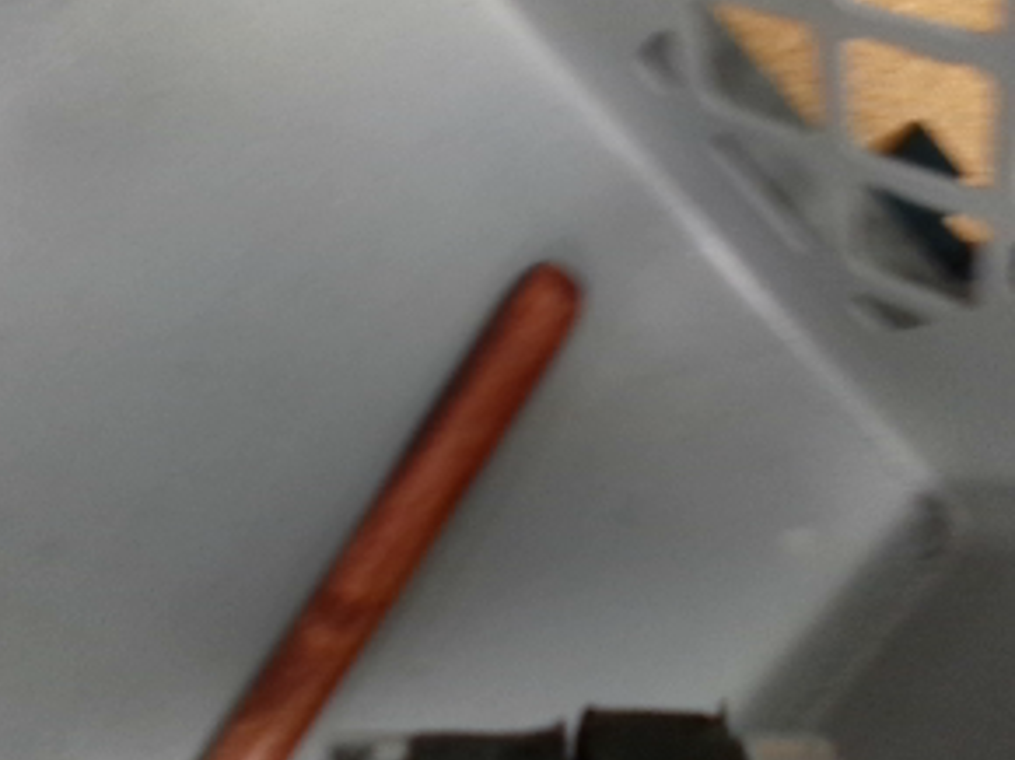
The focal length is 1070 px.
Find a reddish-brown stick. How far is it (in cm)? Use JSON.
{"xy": [386, 541], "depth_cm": 16.1}
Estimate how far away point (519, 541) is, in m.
0.172
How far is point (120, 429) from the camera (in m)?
0.159
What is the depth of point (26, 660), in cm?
15.3
